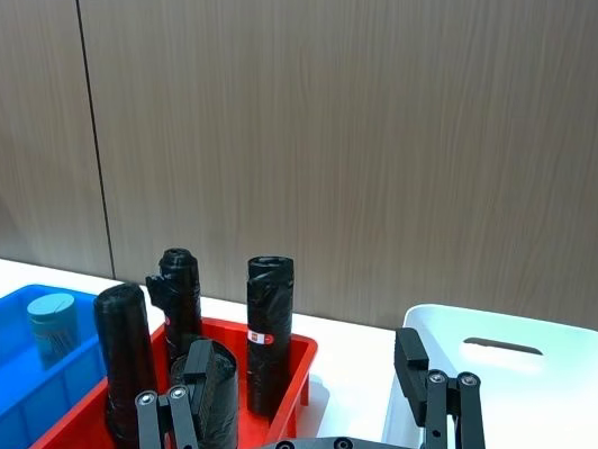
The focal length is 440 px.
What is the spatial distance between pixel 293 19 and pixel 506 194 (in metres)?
0.33

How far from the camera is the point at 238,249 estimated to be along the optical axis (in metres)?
0.66

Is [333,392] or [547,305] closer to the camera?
[333,392]

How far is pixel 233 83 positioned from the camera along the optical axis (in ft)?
1.90

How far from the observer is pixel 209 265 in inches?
26.99

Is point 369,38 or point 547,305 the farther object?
point 547,305

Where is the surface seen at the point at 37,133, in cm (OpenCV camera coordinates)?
(-42.0, -14.6, 69.7)

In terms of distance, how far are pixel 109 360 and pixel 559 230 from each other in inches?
19.63

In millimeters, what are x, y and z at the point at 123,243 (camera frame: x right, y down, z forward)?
(-287, 31, 720)

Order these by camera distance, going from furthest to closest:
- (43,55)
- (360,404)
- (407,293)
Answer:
(43,55) > (407,293) > (360,404)

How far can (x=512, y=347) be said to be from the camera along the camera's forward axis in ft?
1.89

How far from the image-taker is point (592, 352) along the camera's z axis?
42.0 centimetres

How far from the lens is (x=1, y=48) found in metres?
0.66

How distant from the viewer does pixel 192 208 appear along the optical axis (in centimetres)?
66.0

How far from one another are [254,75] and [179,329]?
326 millimetres

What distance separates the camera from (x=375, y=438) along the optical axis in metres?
0.45

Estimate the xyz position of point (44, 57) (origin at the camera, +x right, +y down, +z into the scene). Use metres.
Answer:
(-0.382, -0.250, 0.647)

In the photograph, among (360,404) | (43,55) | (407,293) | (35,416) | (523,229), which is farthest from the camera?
(43,55)

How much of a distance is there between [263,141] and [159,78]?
17.5 cm

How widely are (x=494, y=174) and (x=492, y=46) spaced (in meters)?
0.14

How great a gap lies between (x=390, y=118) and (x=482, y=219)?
167 mm

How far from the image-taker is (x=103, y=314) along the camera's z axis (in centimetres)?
36.0

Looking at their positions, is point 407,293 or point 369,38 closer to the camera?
point 369,38
